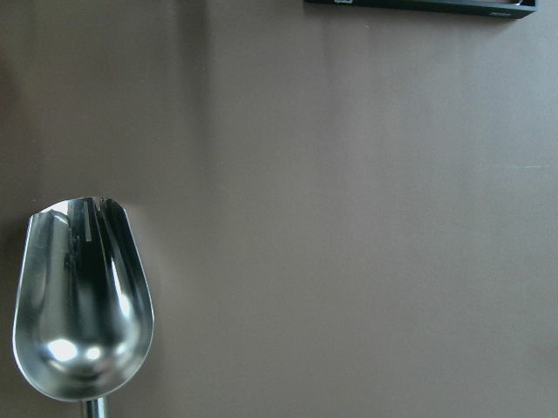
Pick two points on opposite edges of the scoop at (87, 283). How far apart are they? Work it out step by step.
Physical size: about 14.7 cm
Endpoints: (75, 400), (97, 198)
Apparent size = sqrt((97 - 75)^2 + (400 - 198)^2) = 203 px
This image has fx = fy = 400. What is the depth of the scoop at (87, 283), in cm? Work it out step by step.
Distance from the camera = focal length * physical size / apparent size = 400 * 14.7 / 203 = 29.0 cm
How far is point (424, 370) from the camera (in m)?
0.369
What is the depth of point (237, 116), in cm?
34.2
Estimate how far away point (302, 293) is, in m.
0.352
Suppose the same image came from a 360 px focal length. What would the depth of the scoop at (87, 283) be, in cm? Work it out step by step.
Distance from the camera = focal length * physical size / apparent size = 360 * 14.7 / 203 = 26.1 cm
